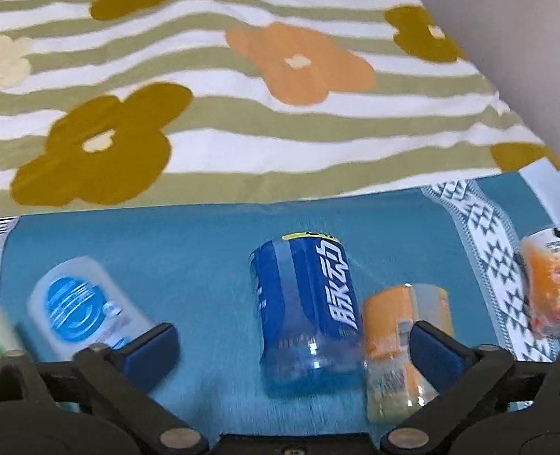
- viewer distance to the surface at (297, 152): 0.545 m
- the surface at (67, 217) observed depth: 0.290 m
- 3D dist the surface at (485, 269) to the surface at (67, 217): 0.367 m
